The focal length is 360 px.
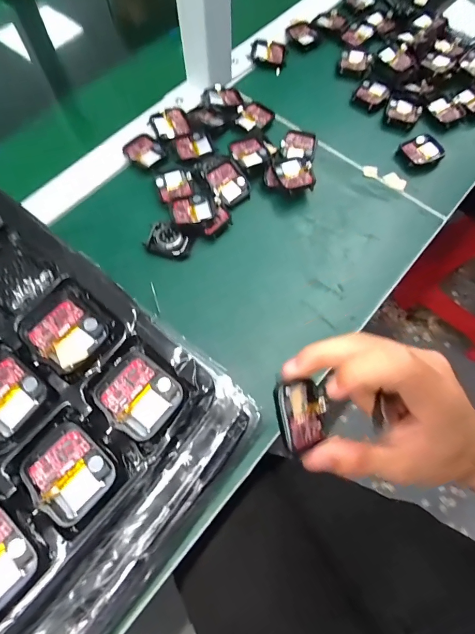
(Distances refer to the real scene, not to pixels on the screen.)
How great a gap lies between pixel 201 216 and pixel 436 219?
0.239 m

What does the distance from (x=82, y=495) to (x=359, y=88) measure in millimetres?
492

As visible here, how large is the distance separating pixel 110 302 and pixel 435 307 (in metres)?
1.073

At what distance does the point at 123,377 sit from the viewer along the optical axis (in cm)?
20.5

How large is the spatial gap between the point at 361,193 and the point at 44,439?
0.358m

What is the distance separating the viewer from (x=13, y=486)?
0.596ft

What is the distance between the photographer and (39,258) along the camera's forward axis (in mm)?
230

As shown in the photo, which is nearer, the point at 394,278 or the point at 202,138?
the point at 394,278

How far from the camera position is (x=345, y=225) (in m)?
0.368

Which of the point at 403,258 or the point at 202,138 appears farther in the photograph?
the point at 202,138

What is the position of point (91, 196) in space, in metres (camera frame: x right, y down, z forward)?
(-0.151, -0.125, 0.376)

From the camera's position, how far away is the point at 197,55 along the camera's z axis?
402mm

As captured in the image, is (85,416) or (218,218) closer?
(85,416)

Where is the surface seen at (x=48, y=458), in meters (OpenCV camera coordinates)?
(-0.099, 0.074, 0.190)

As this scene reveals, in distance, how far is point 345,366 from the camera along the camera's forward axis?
0.200 metres

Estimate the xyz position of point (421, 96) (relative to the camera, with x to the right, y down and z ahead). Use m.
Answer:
(0.210, -0.251, 0.416)

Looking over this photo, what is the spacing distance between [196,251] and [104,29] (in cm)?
122.8

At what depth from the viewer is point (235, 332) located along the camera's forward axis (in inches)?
12.85

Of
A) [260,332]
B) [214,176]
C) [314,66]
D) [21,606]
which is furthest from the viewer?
[314,66]

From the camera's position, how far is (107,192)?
1.249 ft

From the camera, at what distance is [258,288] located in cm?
34.7

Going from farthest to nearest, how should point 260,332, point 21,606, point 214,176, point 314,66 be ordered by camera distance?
point 314,66, point 214,176, point 260,332, point 21,606

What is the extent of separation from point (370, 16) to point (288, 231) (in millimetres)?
350
